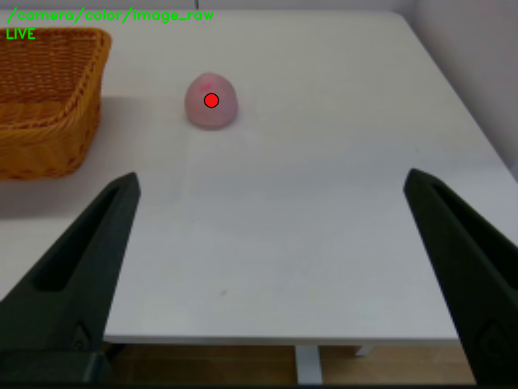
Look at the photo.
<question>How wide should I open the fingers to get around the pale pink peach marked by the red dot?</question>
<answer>About 62 mm.</answer>
